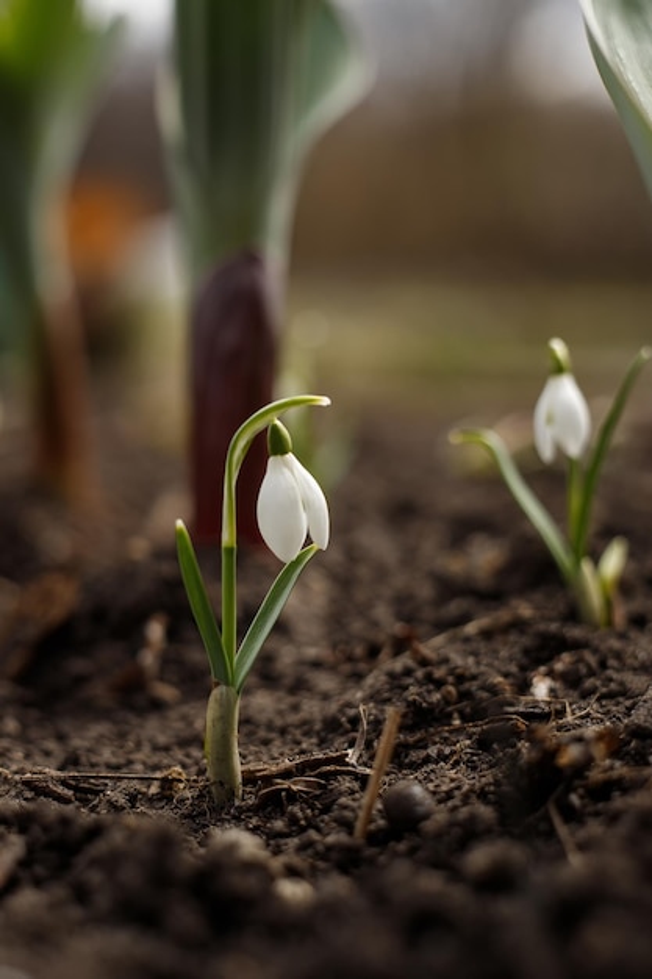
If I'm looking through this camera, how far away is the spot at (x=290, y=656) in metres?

0.374

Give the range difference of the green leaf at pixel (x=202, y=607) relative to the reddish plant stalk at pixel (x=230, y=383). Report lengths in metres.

-0.152

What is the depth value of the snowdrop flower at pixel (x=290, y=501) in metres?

0.272

